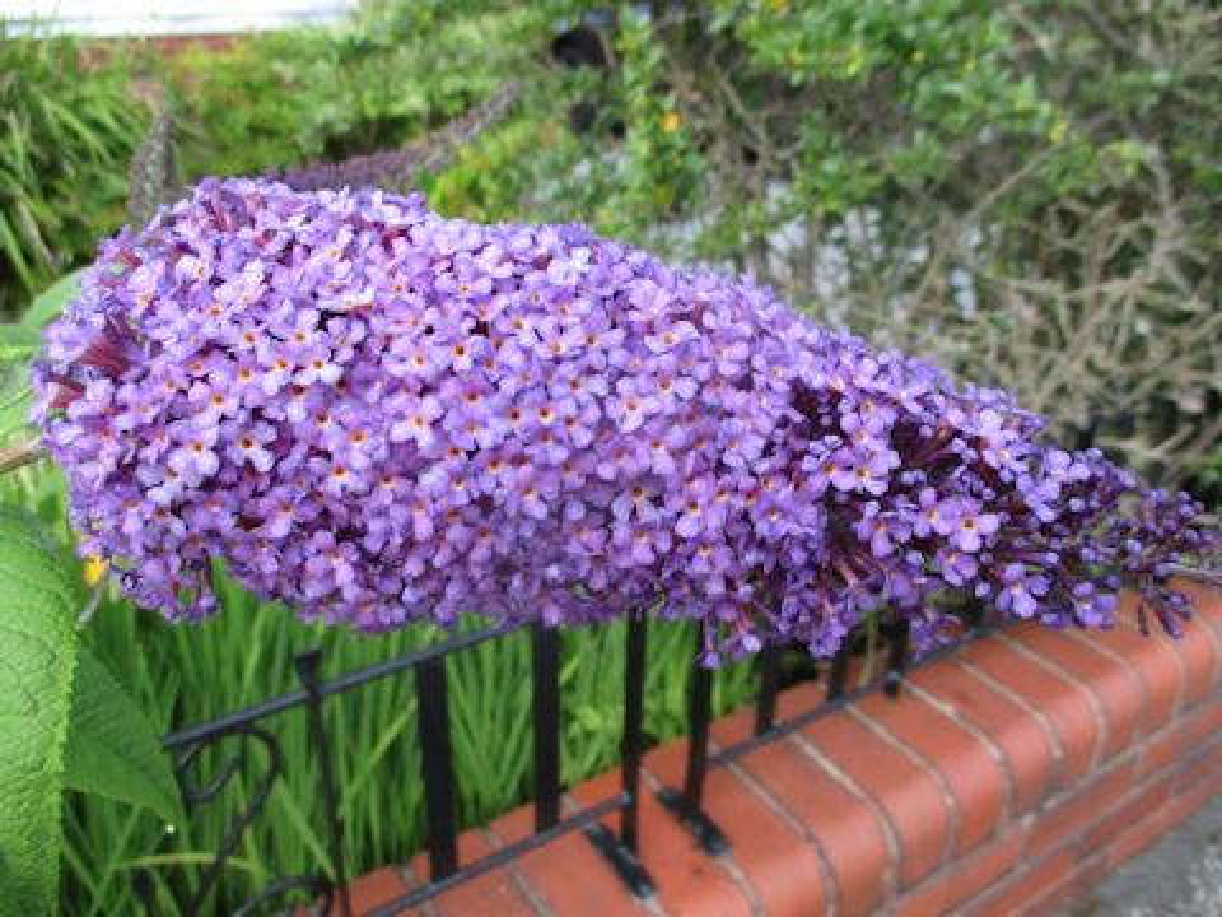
distance the brick seen at (892, 790) to the railing post seen at (630, 770):
24.4 centimetres
farthest of the brick seen at (892, 790) and point (663, 551):
the brick seen at (892, 790)
sensor-to-railing post seen at (630, 770) distance:
106.0 centimetres
Euclidean distance point (663, 551) to point (487, 462):
10.4 centimetres
sensor-to-point (1090, 528) distance:
73.7 centimetres
